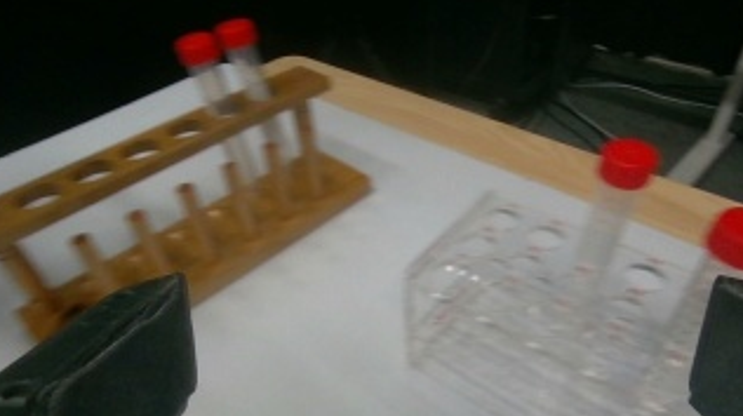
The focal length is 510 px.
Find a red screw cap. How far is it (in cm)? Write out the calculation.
Location: (631, 158)
Edge pixels: (600, 164), (659, 164)
Apparent size = 659 − 600 = 59 px
Actual size ≈ 2.1 cm
Depth = focal length × actual size ÷ apparent size = 510 × 2.1 ÷ 59 = 18.2 cm
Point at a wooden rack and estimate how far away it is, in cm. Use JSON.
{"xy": [229, 233], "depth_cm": 34.9}
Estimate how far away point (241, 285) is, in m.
0.336
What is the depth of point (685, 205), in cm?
40.4
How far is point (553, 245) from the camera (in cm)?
24.9
